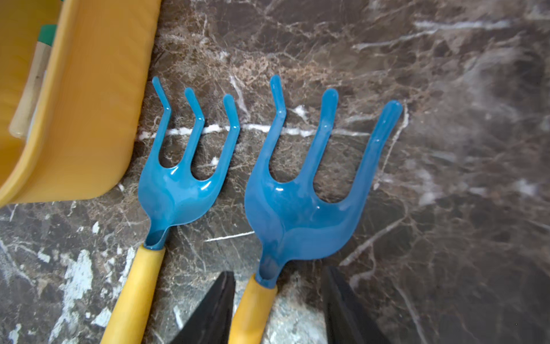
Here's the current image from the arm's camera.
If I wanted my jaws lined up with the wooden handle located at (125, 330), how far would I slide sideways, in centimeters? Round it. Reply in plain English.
Roughly 10 cm left.
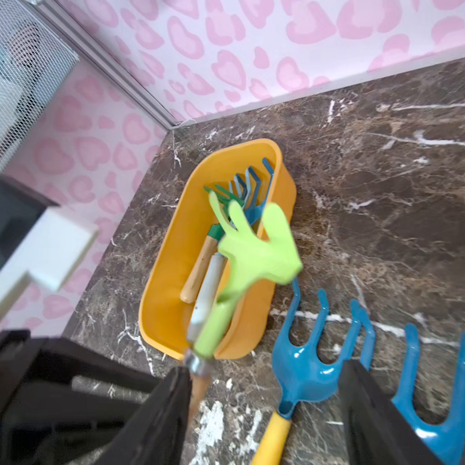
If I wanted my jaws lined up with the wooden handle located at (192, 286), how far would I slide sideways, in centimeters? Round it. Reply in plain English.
Roughly 9 cm left.
